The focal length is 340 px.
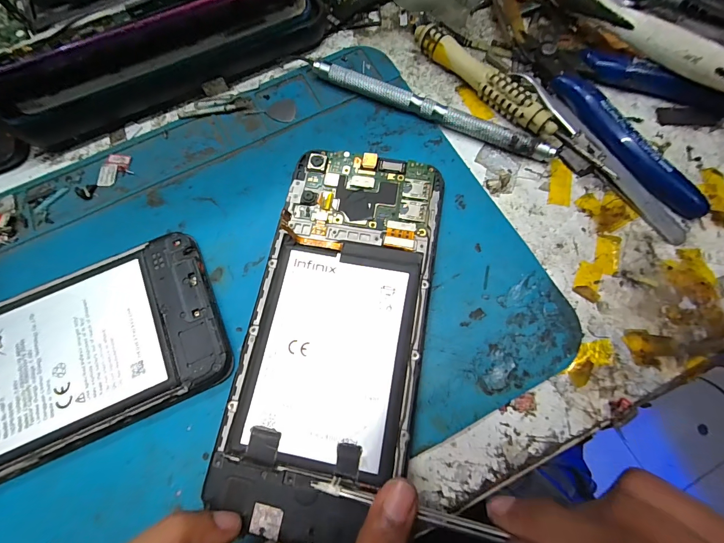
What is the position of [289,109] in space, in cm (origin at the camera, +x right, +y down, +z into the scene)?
(-3.9, -8.8, 18.3)

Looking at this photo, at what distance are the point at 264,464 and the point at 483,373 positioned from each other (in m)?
0.091

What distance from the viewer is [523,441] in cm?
13.0

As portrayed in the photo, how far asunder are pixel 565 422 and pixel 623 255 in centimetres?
7.9

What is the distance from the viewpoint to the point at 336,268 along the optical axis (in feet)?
0.478

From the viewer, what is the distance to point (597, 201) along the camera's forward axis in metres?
0.161

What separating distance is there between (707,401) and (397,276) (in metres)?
1.266

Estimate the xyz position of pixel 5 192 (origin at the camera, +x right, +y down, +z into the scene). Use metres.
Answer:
(-0.183, -0.041, 0.174)

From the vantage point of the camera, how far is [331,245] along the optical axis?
0.151m

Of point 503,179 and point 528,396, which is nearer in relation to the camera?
point 528,396

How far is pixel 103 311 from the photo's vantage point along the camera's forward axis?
145 mm

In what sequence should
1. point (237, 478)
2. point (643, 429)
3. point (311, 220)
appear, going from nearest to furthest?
1. point (237, 478)
2. point (311, 220)
3. point (643, 429)

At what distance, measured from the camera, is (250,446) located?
0.126m

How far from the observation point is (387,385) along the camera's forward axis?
0.428ft

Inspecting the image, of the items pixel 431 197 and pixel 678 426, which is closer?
pixel 431 197

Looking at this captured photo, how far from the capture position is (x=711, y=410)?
913mm

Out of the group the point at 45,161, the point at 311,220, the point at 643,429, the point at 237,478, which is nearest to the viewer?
the point at 237,478

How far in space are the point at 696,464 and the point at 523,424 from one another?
45.72 inches

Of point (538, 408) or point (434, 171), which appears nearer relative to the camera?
point (538, 408)

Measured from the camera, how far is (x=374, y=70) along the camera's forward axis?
0.618 feet

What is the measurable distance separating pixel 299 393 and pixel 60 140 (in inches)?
7.21

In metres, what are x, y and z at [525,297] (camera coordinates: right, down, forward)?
(0.071, 0.011, 0.147)

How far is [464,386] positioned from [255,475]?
0.281 feet
